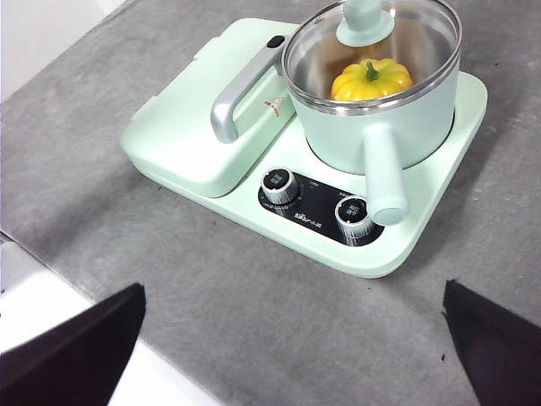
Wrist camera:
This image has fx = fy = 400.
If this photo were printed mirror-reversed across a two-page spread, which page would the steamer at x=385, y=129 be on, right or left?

left

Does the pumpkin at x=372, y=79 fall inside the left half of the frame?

no

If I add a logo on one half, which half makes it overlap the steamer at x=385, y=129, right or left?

right

